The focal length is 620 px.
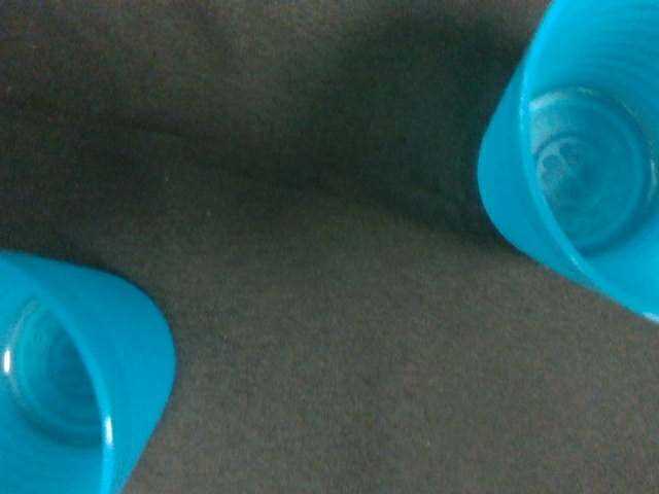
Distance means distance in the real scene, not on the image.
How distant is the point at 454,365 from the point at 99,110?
5.47 inches

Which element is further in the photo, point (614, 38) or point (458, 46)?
point (458, 46)

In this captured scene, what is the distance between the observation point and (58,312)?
0.12 metres

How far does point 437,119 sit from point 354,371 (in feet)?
0.28

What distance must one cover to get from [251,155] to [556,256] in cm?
10.6

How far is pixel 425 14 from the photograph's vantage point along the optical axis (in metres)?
0.20

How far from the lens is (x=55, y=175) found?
20.1cm

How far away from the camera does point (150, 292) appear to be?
200mm

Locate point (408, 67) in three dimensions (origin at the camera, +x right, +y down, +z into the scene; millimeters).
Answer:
(25, -57, 199)

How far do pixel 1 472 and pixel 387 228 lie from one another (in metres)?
0.13

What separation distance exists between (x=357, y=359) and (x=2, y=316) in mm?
109

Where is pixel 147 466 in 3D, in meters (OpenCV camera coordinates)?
(-0.058, 0.069, 0.200)

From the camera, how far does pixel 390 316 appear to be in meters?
0.20

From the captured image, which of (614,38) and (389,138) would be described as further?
(389,138)

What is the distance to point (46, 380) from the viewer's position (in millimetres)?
199

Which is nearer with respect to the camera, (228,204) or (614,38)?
(614,38)

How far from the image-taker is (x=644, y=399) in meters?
0.20

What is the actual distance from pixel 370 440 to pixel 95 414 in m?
0.09

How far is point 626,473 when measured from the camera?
19.7 centimetres

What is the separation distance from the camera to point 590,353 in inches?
7.76

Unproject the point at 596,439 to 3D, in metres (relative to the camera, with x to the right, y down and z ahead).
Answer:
(0.083, 0.060, 0.197)
